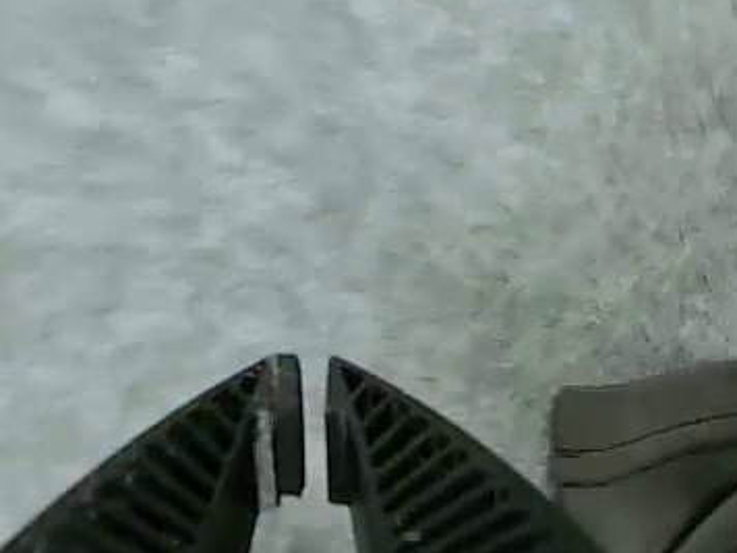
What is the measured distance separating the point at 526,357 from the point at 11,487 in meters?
0.098

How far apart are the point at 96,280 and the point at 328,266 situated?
0.137 ft

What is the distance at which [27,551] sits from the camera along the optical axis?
9.1 cm

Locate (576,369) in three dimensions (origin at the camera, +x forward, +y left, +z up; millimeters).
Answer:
(188, -41, -18)

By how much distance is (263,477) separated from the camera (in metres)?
0.115

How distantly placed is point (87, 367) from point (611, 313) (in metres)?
0.101

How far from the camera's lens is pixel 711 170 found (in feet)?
0.625

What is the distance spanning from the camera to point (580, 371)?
0.188 m

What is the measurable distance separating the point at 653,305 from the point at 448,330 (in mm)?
43

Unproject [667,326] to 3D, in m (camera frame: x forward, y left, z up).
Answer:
(0.192, -0.060, -0.010)

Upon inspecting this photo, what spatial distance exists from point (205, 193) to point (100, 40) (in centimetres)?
3.2

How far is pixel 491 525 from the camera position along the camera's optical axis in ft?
0.314

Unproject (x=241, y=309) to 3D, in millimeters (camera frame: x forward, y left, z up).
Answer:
(172, 23, -6)

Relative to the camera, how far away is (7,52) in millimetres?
159

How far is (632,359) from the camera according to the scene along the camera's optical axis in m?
0.191

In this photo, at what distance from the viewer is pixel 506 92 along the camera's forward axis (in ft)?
0.588

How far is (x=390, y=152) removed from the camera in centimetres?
17.6

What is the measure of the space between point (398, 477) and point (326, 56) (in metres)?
0.091
